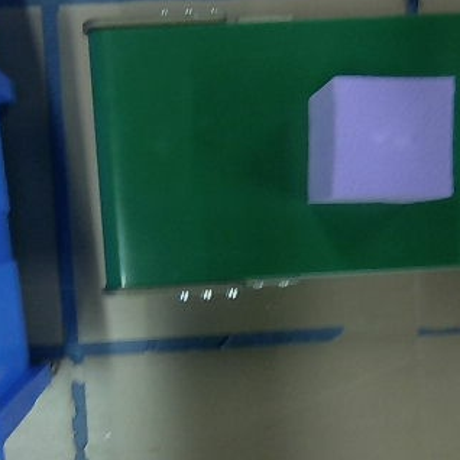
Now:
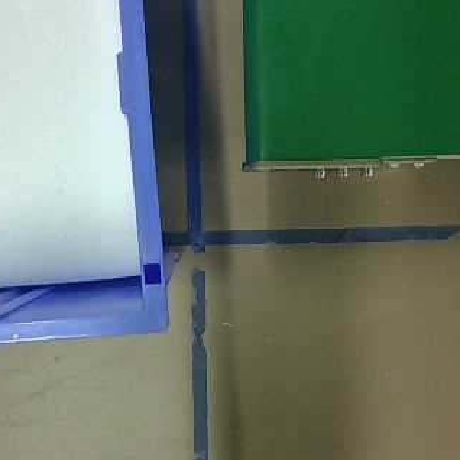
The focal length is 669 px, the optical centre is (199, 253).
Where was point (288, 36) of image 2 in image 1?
[140, 159]
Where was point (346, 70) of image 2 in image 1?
[202, 191]
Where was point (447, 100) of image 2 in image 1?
[307, 219]
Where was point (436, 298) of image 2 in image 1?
[321, 401]
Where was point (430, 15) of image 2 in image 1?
[285, 133]
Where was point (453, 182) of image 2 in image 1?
[334, 283]
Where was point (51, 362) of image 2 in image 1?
out of view
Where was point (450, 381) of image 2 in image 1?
out of view
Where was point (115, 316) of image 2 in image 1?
out of view
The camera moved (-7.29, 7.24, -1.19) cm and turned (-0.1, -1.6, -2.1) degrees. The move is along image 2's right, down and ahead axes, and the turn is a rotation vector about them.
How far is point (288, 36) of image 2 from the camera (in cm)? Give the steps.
Same point in image 1: (140, 159)
Lens distortion: small
Without the rotation = (140, 159) rotated by (0.1, 1.6, 2.1) degrees = (162, 156)
Parallax in x = 162 - 288 = -126 px
Pixels from centre = 162 - 199 = -37 px
Depth = (focal length × move right - pixels from centre × move ahead) / parallax = (669 × (-7.29) - (-37) × (-1.19)) / (-126) = (-4877.01 - 44.03) / (-126) = -4921.04 / (-126) = 39.1 cm
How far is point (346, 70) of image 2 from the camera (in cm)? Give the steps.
Same point in image 1: (202, 191)
Lens distortion: small
Without the rotation = (202, 191) rotated by (0.1, 1.6, 2.1) degrees = (223, 190)
Parallax in x = 223 - 346 = -123 px
Pixels from centre = 223 - 199 = 24 px
Depth = (focal length × move right - pixels from centre × move ahead) / parallax = (669 × (-7.29) - 24 × (-1.19)) / (-123) = (-4877.01 - (-28.56)) / (-123) = -4848.45 / (-123) = 39.4 cm
